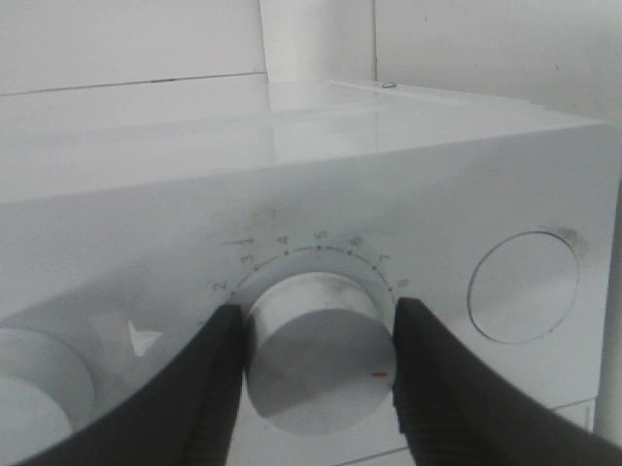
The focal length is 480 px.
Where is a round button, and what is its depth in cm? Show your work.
Position in the image: (526, 287)
Endpoints: (474, 327), (571, 249)
Size in the image = sqrt((571 - 474)^2 + (327 - 249)^2) = 124 px
True size: about 3.5 cm
Depth = focal length * true size / size in the image = 480 * 3.5 / 124 = 13.5 cm
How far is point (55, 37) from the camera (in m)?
0.74
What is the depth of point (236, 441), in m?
0.14
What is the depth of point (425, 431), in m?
0.08
